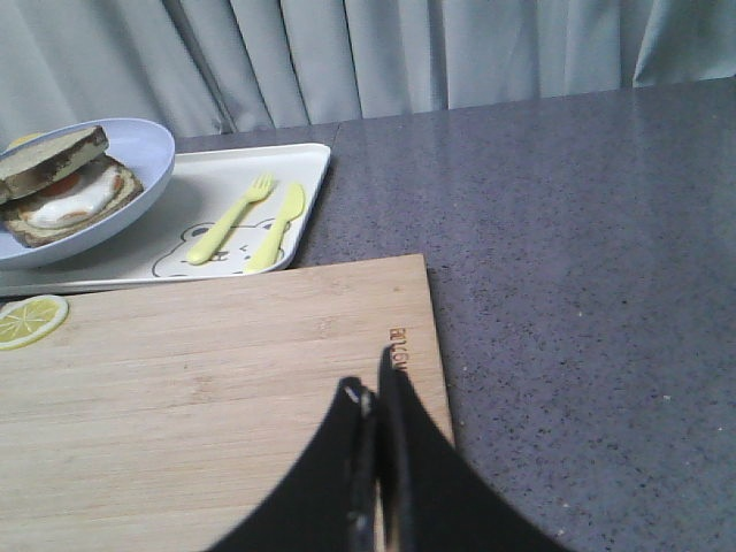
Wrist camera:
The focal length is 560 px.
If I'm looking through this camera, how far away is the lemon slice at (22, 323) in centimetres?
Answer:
approx. 41.2 centimetres
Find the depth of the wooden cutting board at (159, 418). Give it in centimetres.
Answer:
approx. 32.2 centimetres
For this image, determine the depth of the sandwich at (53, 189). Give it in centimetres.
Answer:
approx. 48.4 centimetres
